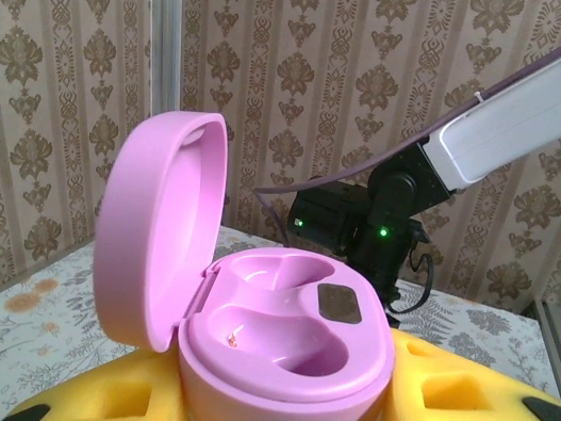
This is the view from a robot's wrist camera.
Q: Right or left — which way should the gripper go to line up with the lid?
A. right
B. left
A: B
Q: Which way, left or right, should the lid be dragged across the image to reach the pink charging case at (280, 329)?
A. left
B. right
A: B
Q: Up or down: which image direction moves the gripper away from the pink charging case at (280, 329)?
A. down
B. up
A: A
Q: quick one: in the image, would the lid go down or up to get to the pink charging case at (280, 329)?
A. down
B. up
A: A
